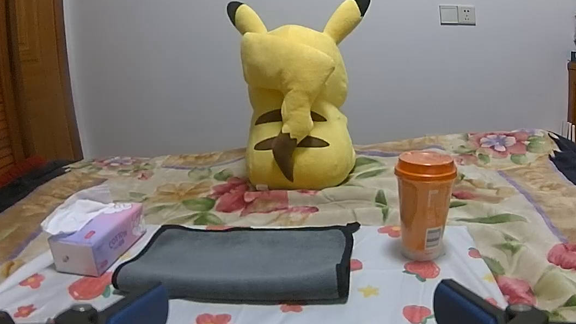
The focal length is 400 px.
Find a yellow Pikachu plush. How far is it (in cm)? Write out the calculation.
Position in the image: (299, 145)
Opposite edges: (300, 26), (313, 189)
Apparent span = √((313 − 300)² + (189 − 26)²) = 164 px
Real span ≈ 35.0 cm
Distance from the camera = focal length × real span / apparent span = 400 × 35.0 / 164 = 85.4 cm
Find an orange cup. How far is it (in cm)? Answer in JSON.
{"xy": [426, 174], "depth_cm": 46.9}
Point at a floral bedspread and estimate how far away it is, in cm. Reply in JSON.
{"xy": [556, 250], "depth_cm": 51.8}
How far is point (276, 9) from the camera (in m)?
1.666
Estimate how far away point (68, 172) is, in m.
0.987
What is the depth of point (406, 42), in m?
1.662
